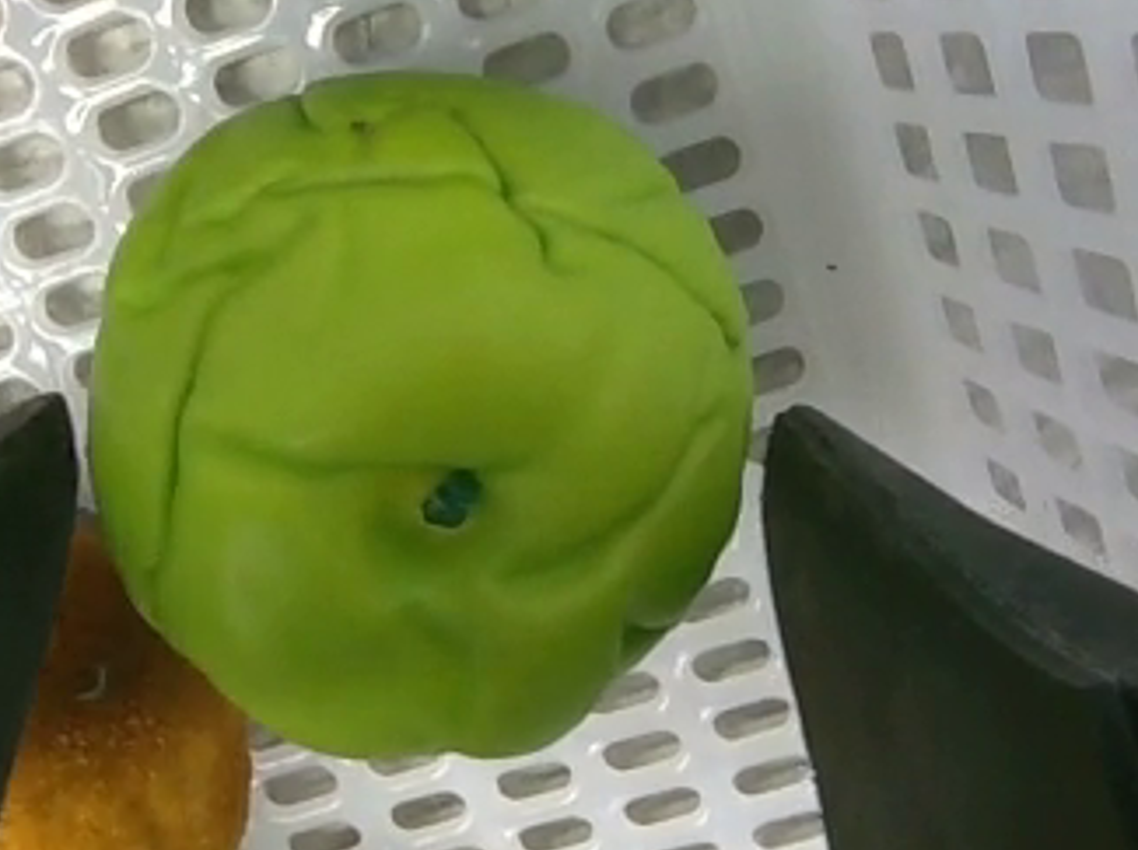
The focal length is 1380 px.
Query: 13 cm: is the lime-green round at x=418, y=400 wider than that? (Y/N)
Result: N
Query: Estimate the camera's range to the lime-green round at x=418, y=400.
Result: 11.5 cm
